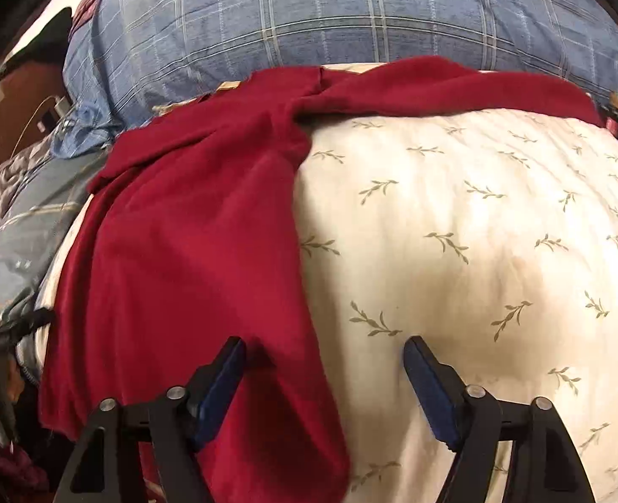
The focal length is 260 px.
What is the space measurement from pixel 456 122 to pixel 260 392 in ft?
0.788

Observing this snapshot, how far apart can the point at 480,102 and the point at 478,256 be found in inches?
7.12

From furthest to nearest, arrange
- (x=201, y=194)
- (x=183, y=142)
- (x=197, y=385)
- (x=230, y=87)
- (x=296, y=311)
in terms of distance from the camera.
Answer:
(x=230, y=87) → (x=183, y=142) → (x=201, y=194) → (x=296, y=311) → (x=197, y=385)

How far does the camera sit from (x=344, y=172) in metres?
0.169

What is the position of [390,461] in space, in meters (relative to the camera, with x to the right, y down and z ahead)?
(0.038, 0.098, 0.089)

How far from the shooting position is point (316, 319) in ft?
0.413

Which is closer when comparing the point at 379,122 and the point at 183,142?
the point at 379,122

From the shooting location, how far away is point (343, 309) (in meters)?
0.125

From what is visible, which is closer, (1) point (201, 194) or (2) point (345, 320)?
(2) point (345, 320)

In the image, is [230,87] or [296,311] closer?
[296,311]

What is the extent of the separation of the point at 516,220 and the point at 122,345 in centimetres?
25.4

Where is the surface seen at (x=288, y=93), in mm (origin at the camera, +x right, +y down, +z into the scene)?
(-26, -179, 257)

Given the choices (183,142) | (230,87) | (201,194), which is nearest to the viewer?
(201,194)

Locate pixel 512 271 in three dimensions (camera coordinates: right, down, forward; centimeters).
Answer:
(10.8, 0.9, 10.7)

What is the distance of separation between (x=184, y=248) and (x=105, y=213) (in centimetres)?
16.7

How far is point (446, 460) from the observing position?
0.265 feet

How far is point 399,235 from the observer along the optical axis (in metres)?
0.135

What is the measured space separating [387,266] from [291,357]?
0.065 metres

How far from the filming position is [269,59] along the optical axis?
0.329 metres

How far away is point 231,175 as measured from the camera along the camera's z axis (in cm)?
18.5

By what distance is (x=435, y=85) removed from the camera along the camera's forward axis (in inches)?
7.69

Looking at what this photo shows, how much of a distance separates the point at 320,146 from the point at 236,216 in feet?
0.295

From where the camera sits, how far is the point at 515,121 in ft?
0.545
